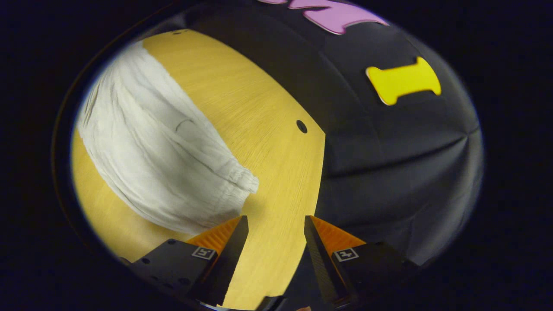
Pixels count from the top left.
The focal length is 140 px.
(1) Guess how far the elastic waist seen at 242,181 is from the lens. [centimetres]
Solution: That's 22.7cm.
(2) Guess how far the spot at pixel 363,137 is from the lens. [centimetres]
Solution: That's 53.4cm.
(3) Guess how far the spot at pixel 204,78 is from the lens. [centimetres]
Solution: That's 26.1cm.
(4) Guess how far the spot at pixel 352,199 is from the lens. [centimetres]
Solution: That's 49.8cm.
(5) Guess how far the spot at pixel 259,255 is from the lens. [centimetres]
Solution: That's 18.4cm.
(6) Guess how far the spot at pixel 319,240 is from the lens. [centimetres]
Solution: That's 9.4cm.
